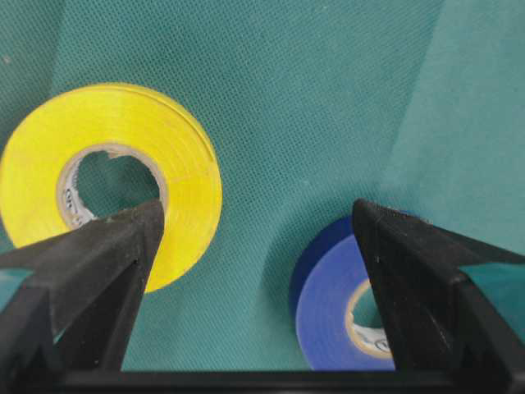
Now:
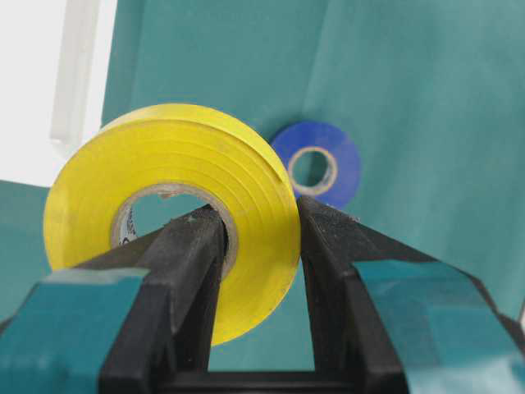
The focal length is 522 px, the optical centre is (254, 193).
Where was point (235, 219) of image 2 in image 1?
moved
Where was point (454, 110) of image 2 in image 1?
out of view
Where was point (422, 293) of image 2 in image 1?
on the gripper
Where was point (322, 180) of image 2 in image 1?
hidden
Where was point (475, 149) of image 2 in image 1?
out of view
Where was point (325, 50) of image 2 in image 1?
[434, 75]
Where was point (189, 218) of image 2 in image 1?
on the gripper
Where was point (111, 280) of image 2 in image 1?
on the gripper
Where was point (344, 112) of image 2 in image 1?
[456, 194]
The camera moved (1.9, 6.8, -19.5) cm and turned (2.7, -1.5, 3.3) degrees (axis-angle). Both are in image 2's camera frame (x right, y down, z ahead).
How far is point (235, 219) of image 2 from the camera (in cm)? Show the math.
Match in image 1: it moved, so can't triangulate
Depth ≈ 14.8 cm
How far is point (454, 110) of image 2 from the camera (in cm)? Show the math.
Match in image 1: out of view, so can't triangulate
Depth ≈ 41.7 cm
